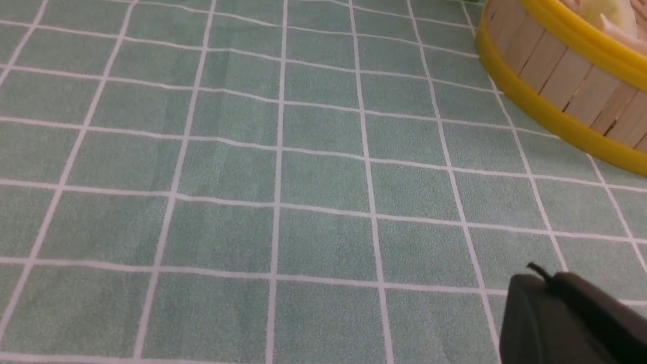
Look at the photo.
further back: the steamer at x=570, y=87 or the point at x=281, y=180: The steamer at x=570, y=87.
